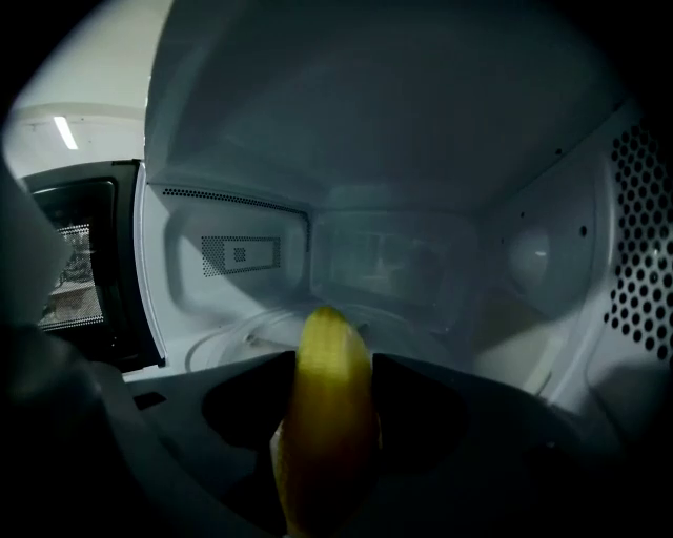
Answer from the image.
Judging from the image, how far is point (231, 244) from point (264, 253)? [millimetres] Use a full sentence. Point (264, 253) lies at a distance from point (231, 244) of about 58 millimetres.
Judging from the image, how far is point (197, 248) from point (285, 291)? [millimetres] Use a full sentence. Point (285, 291) lies at a distance from point (197, 248) of about 166 millimetres.
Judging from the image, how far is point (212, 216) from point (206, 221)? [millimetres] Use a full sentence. Point (206, 221) lies at a distance from point (212, 216) of about 10 millimetres.
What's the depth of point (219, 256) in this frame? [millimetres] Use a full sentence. Point (219, 256) has a depth from the camera of 188 millimetres.
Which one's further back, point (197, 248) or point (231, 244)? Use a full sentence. Comparing point (231, 244) and point (197, 248), the more distant object is point (231, 244).
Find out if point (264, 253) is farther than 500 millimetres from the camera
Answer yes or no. No.
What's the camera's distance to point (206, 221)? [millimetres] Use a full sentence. The estimated depth of point (206, 221) from the camera is 164 millimetres.
